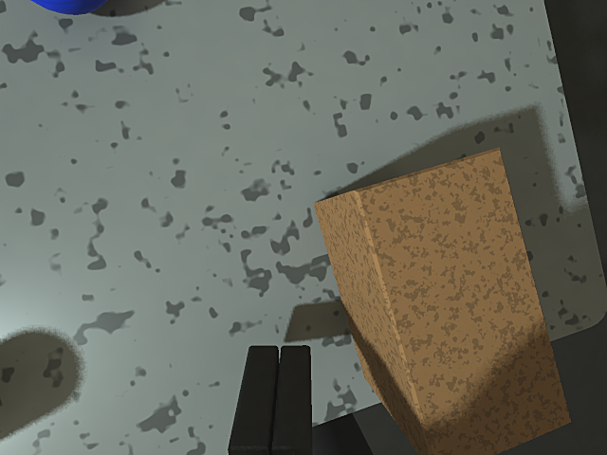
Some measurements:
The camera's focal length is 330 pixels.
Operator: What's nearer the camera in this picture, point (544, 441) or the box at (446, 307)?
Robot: The box at (446, 307), it seems.
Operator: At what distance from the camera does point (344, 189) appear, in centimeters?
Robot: 14.3 cm from the camera.
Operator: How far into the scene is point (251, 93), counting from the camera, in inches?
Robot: 5.4 in or so.
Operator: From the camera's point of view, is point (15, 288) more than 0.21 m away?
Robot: No
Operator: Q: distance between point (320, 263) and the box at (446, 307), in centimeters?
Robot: 6.4 cm
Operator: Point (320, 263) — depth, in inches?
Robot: Approximately 5.6 in.
